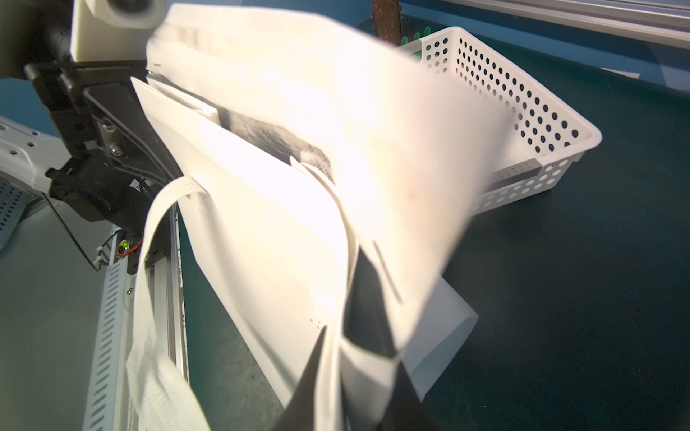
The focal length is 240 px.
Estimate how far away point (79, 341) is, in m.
0.372
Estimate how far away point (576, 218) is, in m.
0.276
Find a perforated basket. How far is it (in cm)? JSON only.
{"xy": [552, 137], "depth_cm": 28.5}
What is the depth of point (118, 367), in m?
0.331
